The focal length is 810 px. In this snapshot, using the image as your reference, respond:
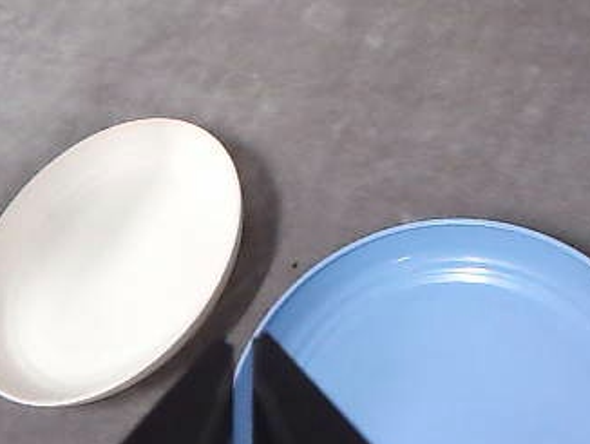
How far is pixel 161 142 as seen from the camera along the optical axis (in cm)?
53.3

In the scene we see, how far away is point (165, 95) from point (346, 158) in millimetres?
172

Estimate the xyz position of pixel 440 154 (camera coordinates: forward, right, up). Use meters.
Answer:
(0.459, 0.081, 0.038)

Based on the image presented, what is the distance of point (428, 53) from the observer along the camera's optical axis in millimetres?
504

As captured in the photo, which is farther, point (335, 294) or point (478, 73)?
point (478, 73)

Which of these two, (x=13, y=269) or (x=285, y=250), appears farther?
(x=13, y=269)

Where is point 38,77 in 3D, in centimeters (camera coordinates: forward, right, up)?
(67.1, -21.6, 12.2)

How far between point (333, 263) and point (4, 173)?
32.1 cm

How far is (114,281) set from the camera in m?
0.499

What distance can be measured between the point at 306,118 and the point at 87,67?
22.8 centimetres

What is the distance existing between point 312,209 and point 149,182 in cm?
12.4

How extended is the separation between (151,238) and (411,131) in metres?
0.172

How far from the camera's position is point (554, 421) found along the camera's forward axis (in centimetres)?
36.3

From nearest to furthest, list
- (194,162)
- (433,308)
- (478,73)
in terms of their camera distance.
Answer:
1. (433,308)
2. (478,73)
3. (194,162)

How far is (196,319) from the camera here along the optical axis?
0.442 meters

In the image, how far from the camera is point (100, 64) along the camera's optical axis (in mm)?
644

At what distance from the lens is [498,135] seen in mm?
451

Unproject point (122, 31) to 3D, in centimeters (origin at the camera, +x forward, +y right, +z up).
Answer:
(65.6, -14.2, 15.7)

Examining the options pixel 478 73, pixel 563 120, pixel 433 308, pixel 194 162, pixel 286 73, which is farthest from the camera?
pixel 286 73

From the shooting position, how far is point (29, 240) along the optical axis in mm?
545

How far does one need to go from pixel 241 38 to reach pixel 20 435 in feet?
1.003

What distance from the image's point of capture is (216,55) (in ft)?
1.932
